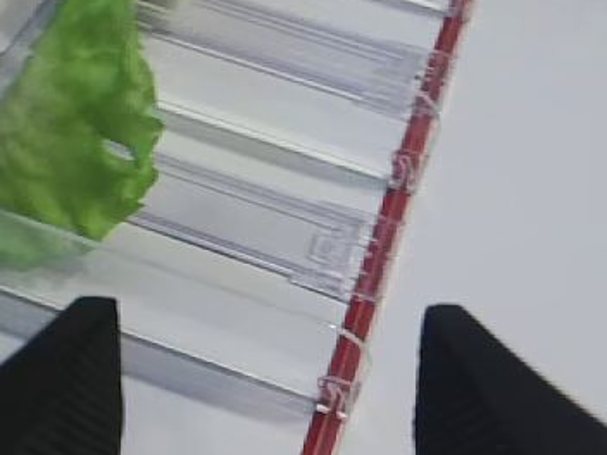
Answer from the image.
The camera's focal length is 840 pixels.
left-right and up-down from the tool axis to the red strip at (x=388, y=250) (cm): right by 4.6, down by 8.8
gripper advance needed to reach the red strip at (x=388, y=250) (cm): 20.1
